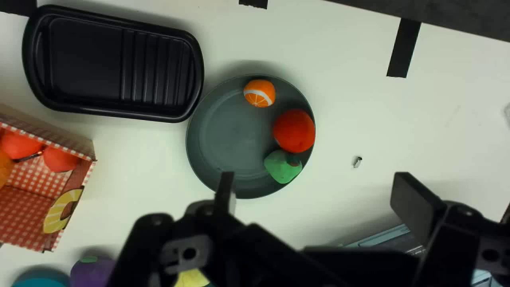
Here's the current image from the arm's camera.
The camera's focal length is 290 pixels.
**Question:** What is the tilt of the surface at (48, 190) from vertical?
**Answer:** Roughly 89°.

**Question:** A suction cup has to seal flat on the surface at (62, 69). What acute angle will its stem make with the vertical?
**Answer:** Roughly 2°.

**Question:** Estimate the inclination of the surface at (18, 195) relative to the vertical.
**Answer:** Roughly 13°.

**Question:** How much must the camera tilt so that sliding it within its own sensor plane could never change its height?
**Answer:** Roughly 26°.

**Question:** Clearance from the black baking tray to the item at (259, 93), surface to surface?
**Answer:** Roughly 71 mm.

